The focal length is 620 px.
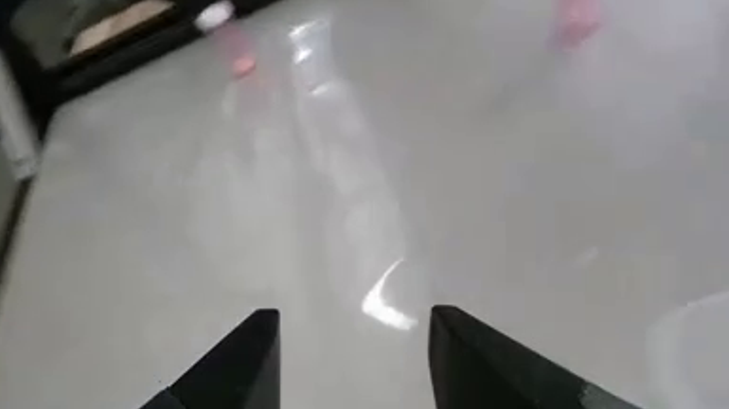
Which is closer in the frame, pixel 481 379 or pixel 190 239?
pixel 481 379

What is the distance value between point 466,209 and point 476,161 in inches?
1.49

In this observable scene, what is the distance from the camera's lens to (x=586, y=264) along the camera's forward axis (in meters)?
0.315

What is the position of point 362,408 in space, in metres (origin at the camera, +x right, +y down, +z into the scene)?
(-0.001, 0.099, 0.299)

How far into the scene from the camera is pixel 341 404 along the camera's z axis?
11.99 inches

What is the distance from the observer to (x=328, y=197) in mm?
412

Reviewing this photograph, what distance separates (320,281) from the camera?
1.193 ft

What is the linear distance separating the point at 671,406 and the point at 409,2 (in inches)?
15.45

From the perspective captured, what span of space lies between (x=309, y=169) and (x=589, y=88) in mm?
187

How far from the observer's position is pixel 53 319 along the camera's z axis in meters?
0.423

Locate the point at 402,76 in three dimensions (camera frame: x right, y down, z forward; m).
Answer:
(0.027, -0.095, 0.475)

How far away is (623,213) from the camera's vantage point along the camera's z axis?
0.328m

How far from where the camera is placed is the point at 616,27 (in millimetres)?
429

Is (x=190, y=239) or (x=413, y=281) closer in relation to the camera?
(x=413, y=281)

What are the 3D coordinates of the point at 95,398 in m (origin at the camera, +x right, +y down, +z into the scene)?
(-0.164, 0.118, 0.359)

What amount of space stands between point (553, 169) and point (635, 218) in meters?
0.056

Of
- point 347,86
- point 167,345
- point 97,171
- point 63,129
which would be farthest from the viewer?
point 63,129

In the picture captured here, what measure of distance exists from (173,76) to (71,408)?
14.13 inches

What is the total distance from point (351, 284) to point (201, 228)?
0.455 feet

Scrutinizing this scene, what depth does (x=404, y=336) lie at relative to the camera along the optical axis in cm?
32.0

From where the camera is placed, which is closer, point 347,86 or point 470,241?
point 470,241

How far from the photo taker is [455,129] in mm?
415

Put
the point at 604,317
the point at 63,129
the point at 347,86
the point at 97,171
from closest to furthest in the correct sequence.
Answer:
the point at 604,317 < the point at 347,86 < the point at 97,171 < the point at 63,129
